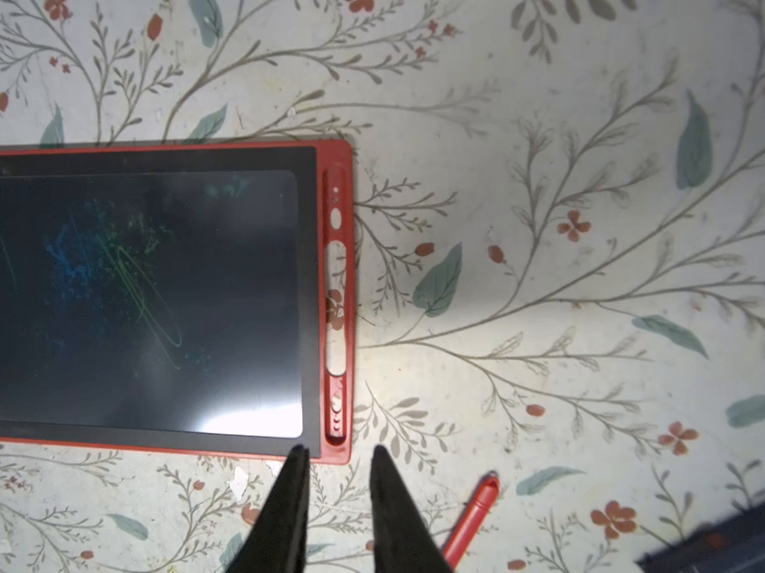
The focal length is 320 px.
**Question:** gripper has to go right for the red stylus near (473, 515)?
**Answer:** Yes.

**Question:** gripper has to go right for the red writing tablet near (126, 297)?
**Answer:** No.

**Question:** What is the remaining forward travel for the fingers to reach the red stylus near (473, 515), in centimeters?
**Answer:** I'd say 3.1 centimeters.

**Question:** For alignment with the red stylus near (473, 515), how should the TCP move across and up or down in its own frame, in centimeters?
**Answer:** Shift 6.4 centimeters to the right and 7.9 centimeters down.

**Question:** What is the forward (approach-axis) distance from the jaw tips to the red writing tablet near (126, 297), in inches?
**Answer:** 3.1 inches ahead.

